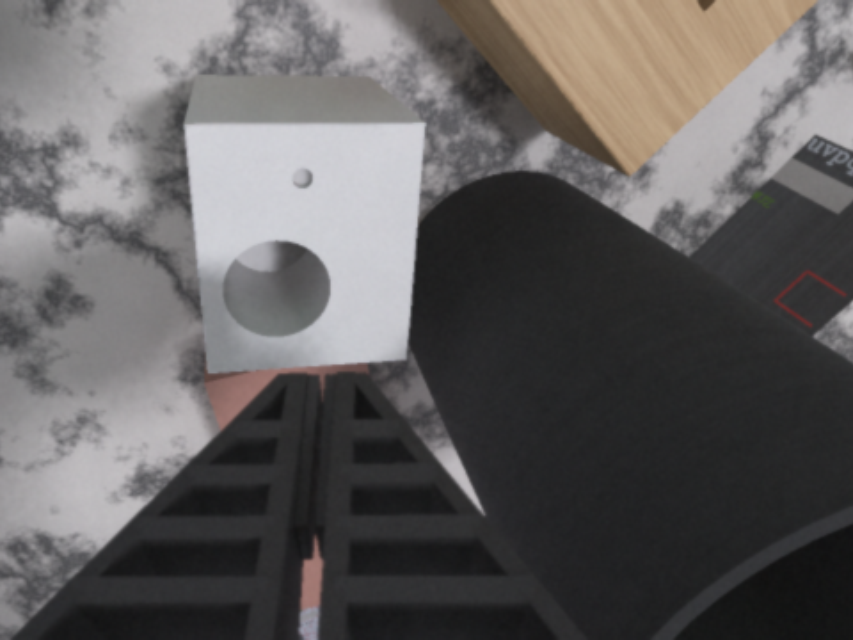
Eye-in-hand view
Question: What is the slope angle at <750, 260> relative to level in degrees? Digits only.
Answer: 75

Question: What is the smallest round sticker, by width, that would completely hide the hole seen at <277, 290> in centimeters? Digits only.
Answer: 2.9

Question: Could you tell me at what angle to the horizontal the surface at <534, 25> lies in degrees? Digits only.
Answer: 0

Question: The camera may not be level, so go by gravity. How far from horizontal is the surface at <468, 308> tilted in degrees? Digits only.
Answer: 89

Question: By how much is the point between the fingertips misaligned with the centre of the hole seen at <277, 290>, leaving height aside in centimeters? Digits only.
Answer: 1.5

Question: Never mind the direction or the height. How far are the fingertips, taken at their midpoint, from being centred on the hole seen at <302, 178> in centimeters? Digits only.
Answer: 1.7

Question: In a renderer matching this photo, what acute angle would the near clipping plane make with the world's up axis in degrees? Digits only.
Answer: 57

